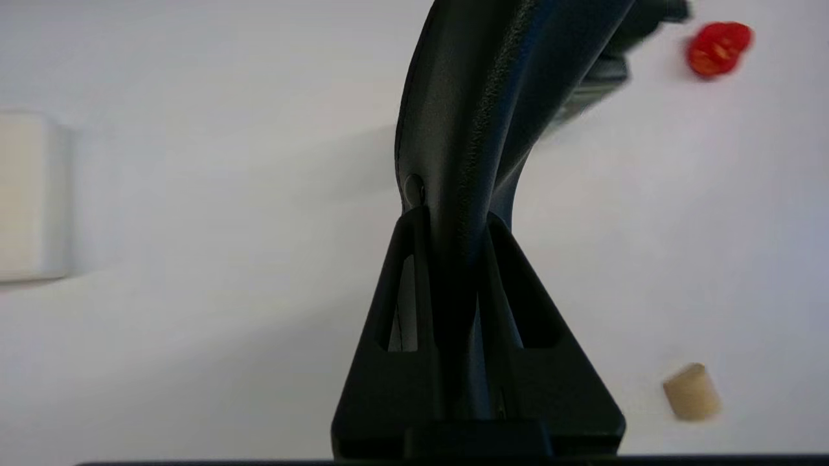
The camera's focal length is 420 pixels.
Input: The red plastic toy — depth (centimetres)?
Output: It's about 34.4 centimetres away.
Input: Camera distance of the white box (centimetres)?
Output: Estimated at 20.7 centimetres.
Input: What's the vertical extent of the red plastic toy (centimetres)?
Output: It's 3.7 centimetres tall.
